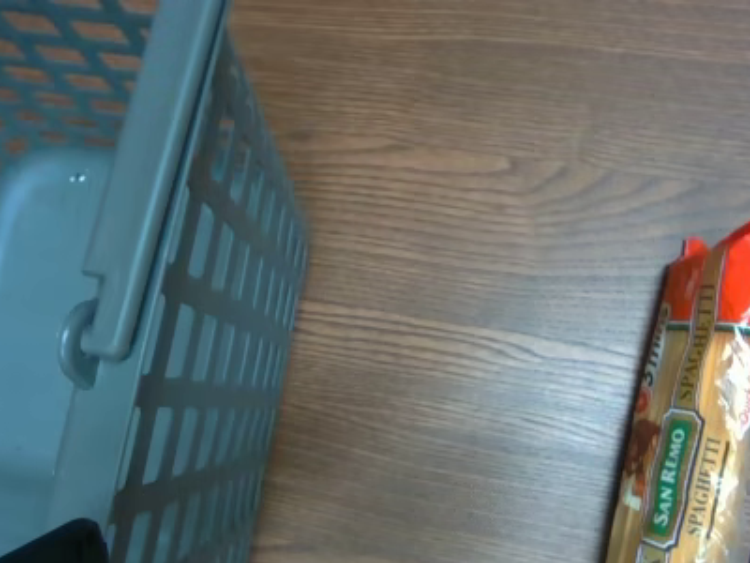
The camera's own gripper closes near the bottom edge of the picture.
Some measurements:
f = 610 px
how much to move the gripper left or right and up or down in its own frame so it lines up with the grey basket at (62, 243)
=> 26.0 centimeters left / 5.9 centimeters down
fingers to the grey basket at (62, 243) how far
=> 44.5 centimeters
